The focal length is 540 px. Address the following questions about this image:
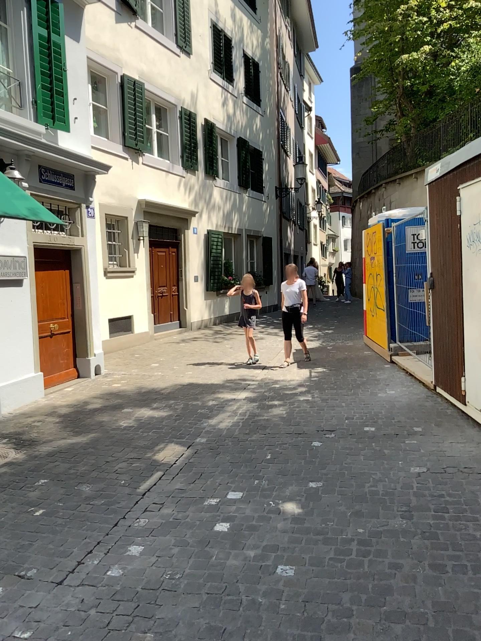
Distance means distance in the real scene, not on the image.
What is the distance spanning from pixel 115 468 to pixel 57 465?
0.49 metres

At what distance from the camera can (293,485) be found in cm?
377

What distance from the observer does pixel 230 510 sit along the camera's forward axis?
344cm

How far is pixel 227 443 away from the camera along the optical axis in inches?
188

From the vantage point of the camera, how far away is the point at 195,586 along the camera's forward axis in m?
2.65

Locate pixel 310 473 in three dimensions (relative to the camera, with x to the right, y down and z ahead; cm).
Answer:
(51, 115, 397)

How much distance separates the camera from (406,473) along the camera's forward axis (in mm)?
3865

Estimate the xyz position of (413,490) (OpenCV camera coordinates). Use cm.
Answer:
(115, 115, 357)

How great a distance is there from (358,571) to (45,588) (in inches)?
62.4

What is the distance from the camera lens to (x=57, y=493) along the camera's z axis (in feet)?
12.6

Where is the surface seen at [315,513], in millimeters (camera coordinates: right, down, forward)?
(462, 1213, 3332)

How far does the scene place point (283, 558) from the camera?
2850 millimetres

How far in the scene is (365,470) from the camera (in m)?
3.94

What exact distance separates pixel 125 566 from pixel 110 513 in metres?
0.67

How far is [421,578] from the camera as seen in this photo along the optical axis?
8.50ft
